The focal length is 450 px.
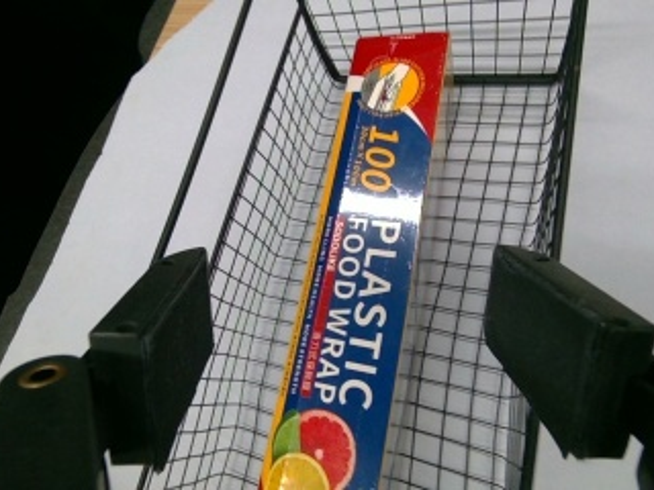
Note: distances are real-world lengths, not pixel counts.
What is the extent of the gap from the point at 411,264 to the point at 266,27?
273 mm

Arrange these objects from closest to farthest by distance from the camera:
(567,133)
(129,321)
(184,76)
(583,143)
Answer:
(129,321) → (567,133) → (583,143) → (184,76)

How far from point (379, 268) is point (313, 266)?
31 mm

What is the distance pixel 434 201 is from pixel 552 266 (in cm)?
16.4

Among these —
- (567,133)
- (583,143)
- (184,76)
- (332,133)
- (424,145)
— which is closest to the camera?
(567,133)

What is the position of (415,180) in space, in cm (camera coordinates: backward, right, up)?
(-21.2, 4.2, 3.0)

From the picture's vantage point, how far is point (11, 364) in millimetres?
330

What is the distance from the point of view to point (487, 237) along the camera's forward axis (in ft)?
0.834

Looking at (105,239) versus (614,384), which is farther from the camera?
(105,239)

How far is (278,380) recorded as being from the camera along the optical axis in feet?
0.860

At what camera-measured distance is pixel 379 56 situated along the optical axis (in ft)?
0.793

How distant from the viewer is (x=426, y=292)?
0.830 ft

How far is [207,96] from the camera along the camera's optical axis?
1.195 feet

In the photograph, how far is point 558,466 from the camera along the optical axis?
20.8 cm

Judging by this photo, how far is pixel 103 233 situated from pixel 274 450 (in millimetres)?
241

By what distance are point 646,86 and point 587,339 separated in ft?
0.840

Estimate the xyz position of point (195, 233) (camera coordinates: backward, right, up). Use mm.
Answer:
(-318, -95, 8)

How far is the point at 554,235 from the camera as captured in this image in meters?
0.165

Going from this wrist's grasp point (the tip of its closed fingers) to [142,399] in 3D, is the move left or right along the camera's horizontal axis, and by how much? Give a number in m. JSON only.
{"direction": "left", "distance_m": 0.032}

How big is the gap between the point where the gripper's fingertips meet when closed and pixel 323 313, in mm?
94

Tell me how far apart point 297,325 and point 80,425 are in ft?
0.514

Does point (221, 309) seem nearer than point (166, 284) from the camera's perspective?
No

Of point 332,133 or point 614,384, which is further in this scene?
point 332,133

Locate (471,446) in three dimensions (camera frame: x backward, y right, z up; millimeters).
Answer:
(-221, 71, -100)

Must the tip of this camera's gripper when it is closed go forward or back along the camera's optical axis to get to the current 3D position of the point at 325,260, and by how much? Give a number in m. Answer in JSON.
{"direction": "forward", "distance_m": 0.099}

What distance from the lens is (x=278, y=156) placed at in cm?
32.1

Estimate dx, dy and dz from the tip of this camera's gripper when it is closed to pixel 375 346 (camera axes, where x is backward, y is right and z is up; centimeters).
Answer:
(-7.9, 1.6, -3.7)
